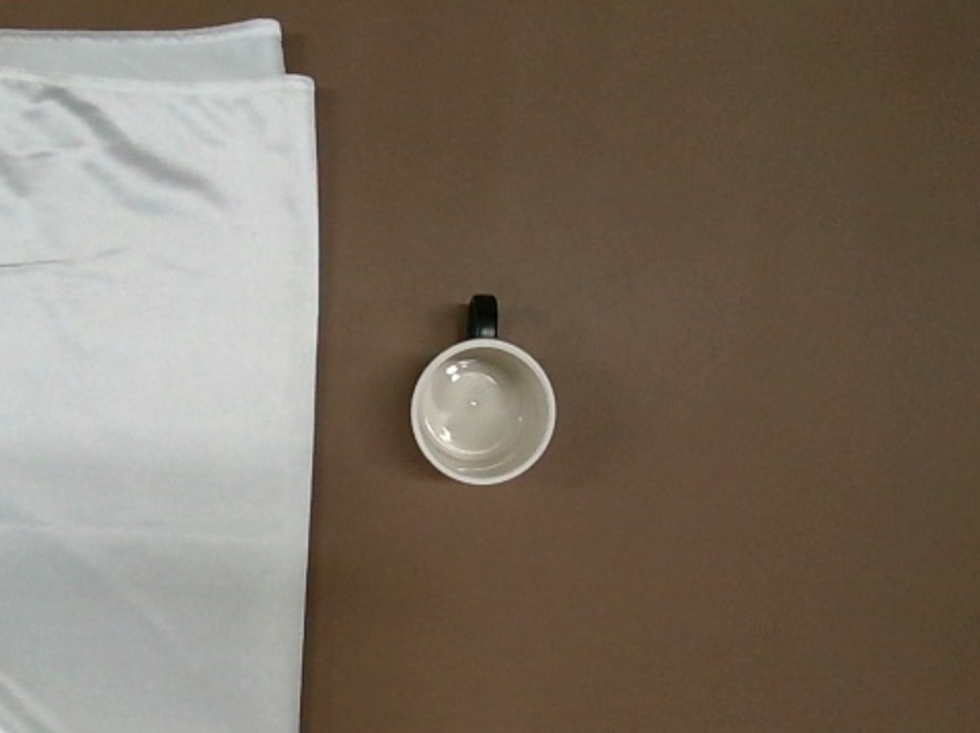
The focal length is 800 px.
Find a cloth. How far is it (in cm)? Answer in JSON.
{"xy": [21, 481], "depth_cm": 61.3}
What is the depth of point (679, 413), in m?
0.601
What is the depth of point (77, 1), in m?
0.570
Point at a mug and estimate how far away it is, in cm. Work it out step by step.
Position in the image: (483, 413)
Endpoints: (442, 473), (525, 351)
Size in pixels = √((525 - 442)² + (473 - 351)²) = 148 px
Actual size ≈ 10.5 cm
Distance from the camera = focal length · actual size / size in pixels = 800 · 10.5 / 148 = 56.8 cm
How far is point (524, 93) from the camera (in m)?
0.574
